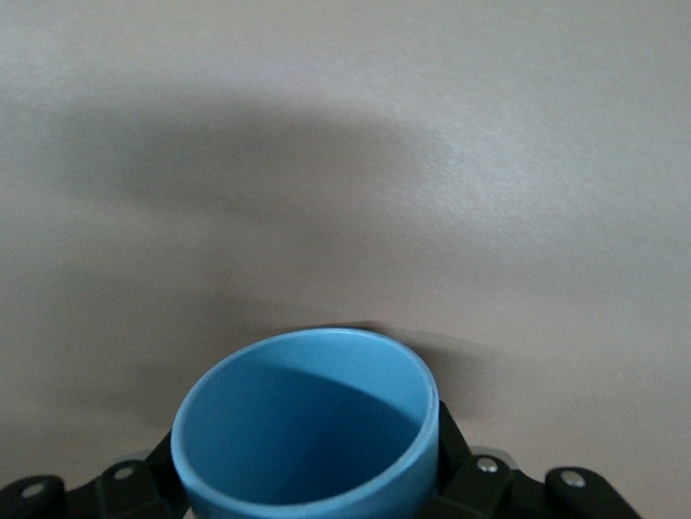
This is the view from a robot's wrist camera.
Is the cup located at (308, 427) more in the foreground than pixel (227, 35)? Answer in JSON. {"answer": false}
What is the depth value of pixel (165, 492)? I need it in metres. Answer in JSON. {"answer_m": 0.112}
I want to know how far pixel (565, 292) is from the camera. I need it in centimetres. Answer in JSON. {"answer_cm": 15.2}
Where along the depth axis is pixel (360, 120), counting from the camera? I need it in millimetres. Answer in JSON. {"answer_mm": 138}
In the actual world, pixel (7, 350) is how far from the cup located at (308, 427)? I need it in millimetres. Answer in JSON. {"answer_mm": 120}
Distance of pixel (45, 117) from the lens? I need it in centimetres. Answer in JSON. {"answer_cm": 13.9}
